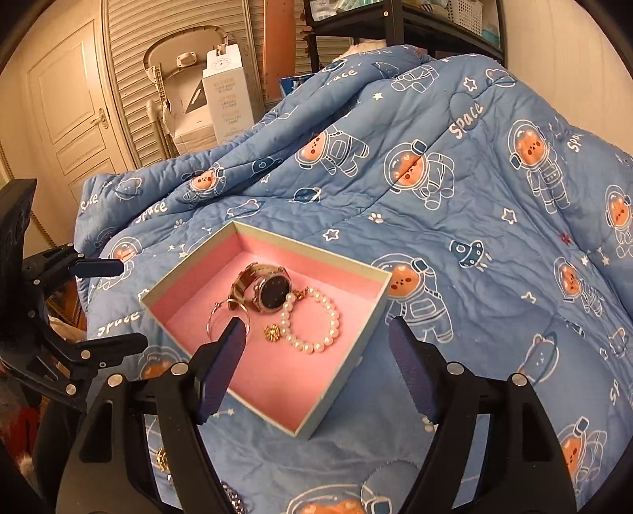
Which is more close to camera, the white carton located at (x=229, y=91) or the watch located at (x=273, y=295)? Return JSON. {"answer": "watch"}
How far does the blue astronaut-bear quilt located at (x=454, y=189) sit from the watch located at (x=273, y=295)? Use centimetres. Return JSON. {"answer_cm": 27.4}
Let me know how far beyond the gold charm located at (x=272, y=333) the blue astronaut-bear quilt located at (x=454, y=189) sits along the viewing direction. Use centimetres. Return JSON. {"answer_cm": 7.1}
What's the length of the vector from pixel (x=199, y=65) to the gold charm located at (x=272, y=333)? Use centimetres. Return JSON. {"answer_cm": 147.0}
